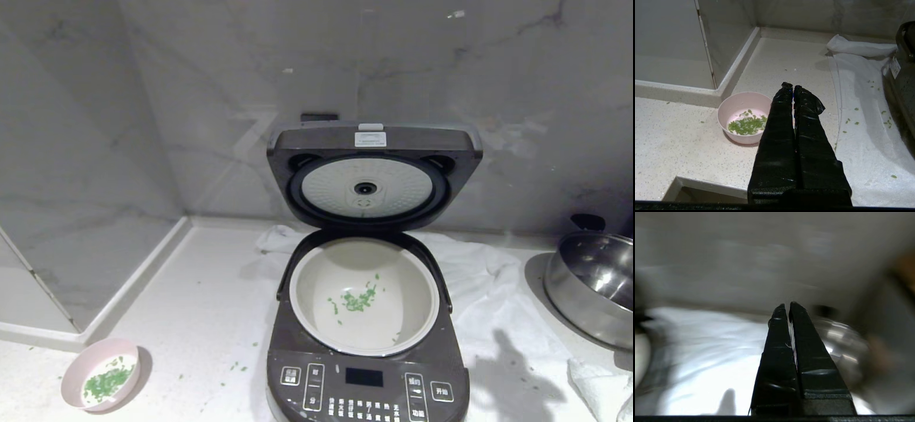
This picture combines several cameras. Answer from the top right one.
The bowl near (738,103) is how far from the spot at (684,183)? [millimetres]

186 millimetres

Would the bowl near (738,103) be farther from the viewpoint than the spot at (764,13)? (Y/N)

N

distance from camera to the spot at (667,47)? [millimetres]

376 millimetres

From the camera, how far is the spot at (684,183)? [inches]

13.1 inches

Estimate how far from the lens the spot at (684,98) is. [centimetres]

44.4 centimetres

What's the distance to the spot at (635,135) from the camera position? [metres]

0.384 metres

